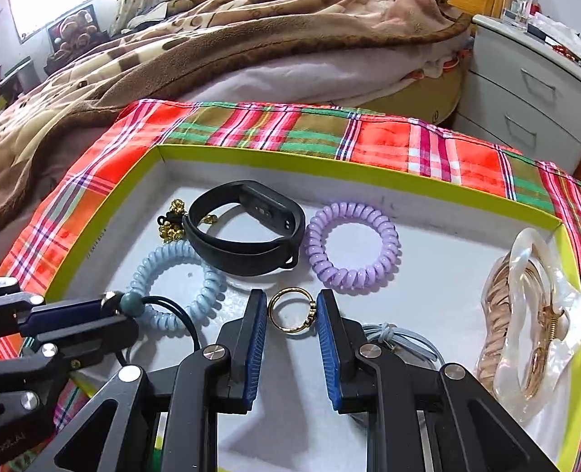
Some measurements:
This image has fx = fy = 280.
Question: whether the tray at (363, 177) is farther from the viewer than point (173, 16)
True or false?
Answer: False.

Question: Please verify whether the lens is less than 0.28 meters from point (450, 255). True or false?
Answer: True.

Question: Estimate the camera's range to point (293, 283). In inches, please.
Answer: 5 inches or so.

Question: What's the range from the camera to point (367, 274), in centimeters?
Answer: Point (367, 274) sits about 13 centimeters away.

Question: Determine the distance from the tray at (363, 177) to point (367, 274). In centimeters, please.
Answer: 5 centimeters

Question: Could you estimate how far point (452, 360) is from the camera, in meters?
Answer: 0.11 meters or so.

